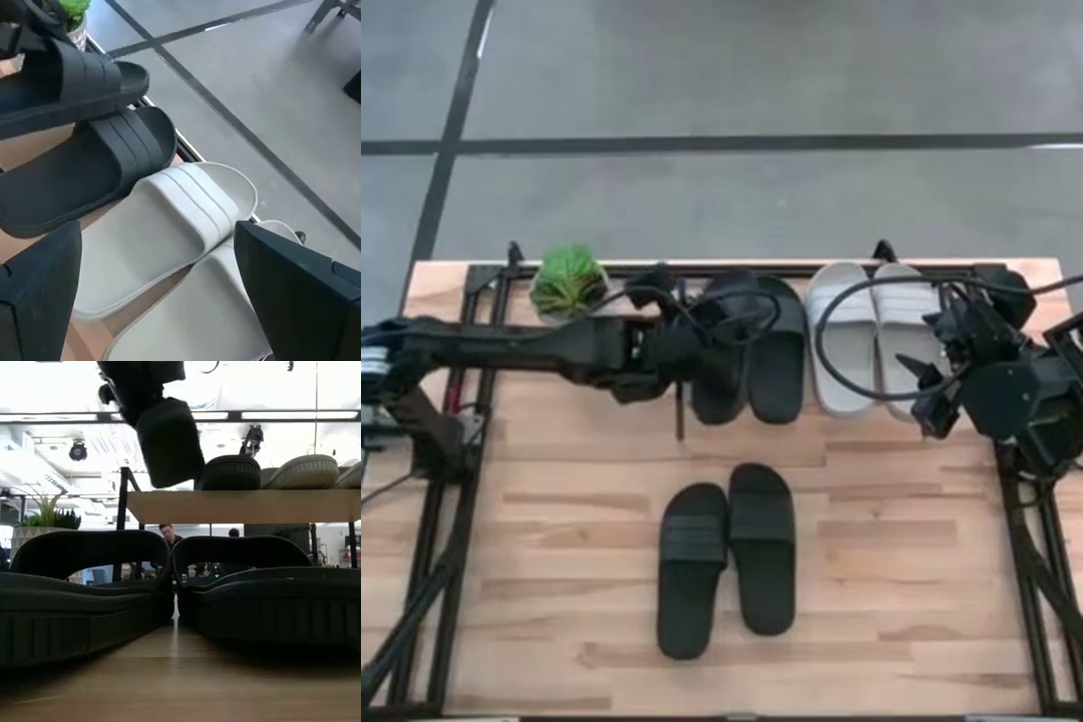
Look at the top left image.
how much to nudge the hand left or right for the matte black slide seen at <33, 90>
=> Around 105 millimetres left.
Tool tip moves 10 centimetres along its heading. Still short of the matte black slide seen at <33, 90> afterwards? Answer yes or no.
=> Yes
